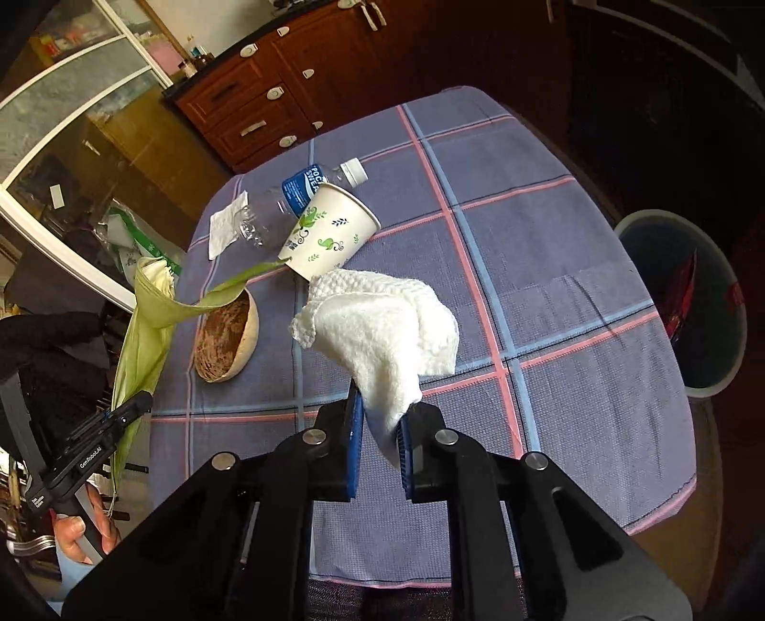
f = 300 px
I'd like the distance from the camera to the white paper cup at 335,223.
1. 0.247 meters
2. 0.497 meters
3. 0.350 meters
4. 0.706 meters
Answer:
1
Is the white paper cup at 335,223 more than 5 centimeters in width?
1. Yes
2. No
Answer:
1
